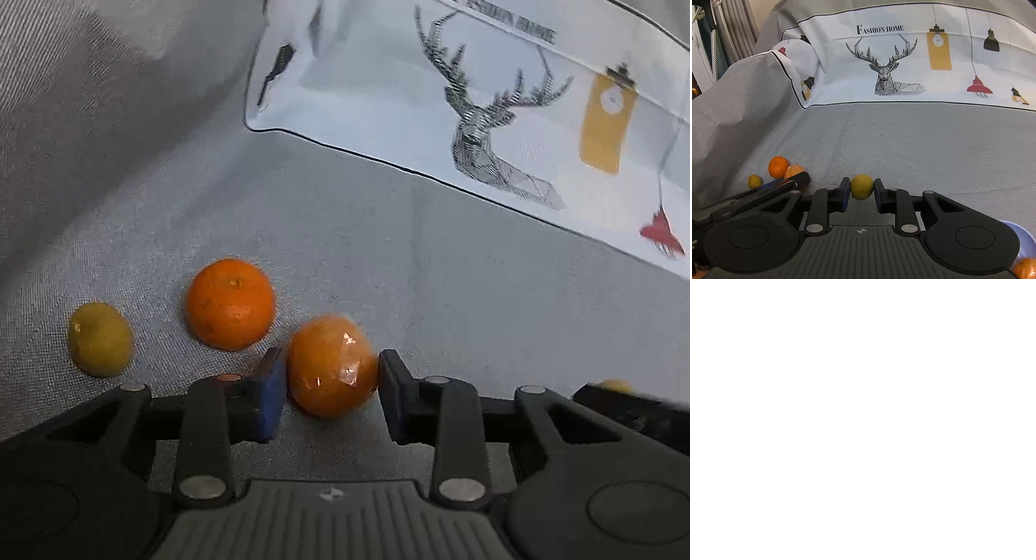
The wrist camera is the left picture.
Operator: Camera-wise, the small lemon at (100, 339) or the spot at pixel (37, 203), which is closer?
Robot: The nearer one is the spot at pixel (37, 203).
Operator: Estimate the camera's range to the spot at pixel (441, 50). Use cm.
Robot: The spot at pixel (441, 50) sits about 39.7 centimetres away.
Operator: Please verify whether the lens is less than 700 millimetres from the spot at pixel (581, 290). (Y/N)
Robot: Y.
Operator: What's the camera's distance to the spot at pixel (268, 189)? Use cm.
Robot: Roughly 28.0 centimetres.
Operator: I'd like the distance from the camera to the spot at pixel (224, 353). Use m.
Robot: Close to 0.183 metres.
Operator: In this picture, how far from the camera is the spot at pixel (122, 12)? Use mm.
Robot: 116 millimetres or so.
